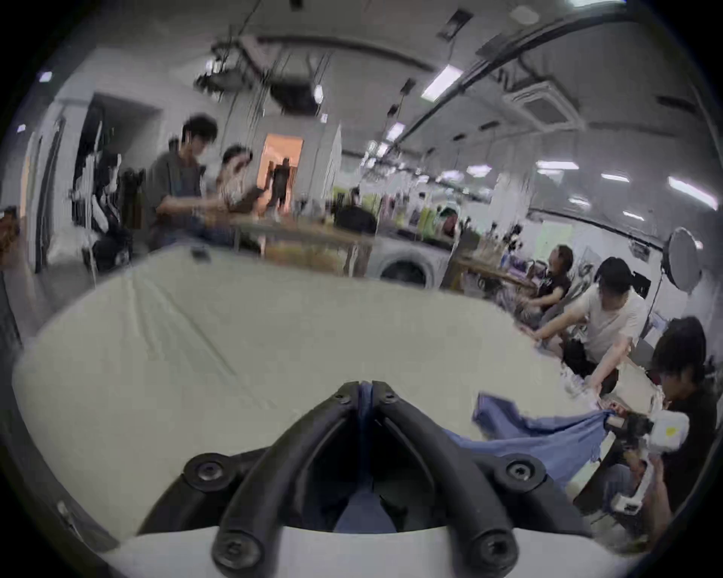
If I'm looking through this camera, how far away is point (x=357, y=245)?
approx. 1.274 meters
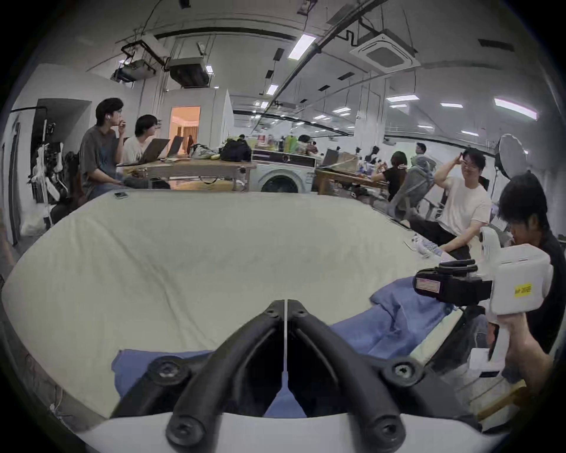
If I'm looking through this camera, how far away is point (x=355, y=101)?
approx. 5.473 meters
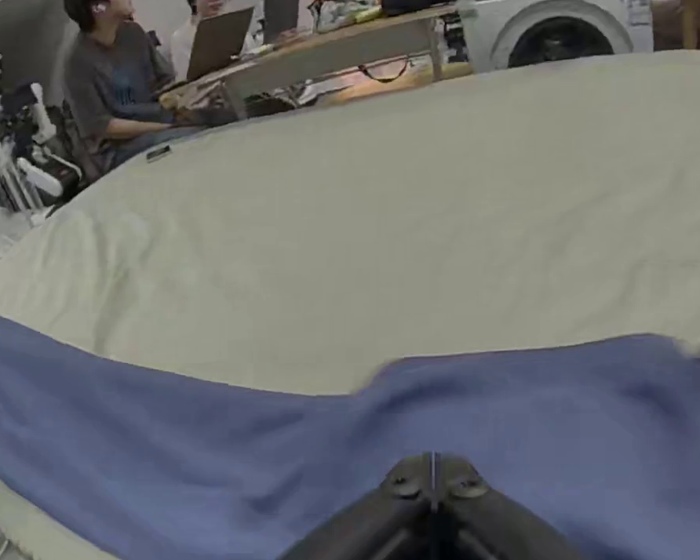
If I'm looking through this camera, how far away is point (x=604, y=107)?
approx. 0.564 meters
